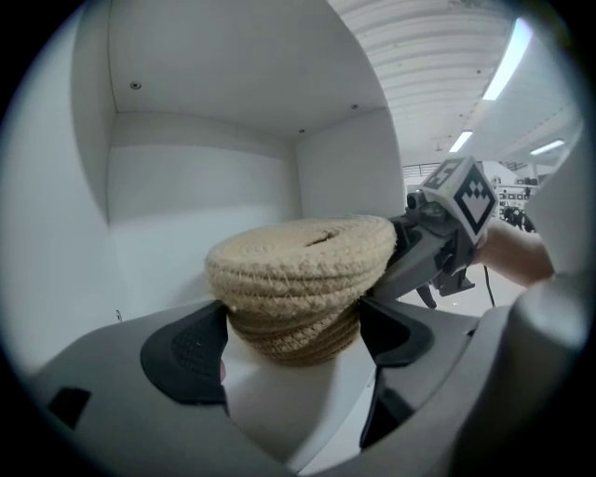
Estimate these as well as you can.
[INFO] farther from camera (pixel <224, 343> vs pixel <391, 117>): Pixel <391, 117>
[INFO] depth diff pixel <287, 136> - pixel <191, 261>: 0.108 m
[INFO] depth reading for pixel <198, 320>: 0.063 m
[INFO] distance between pixel <191, 261> and pixel <297, 177>: 0.303 m
[INFO] nearer to lens (pixel <297, 177> / pixel <182, 160>): Pixel <182, 160>
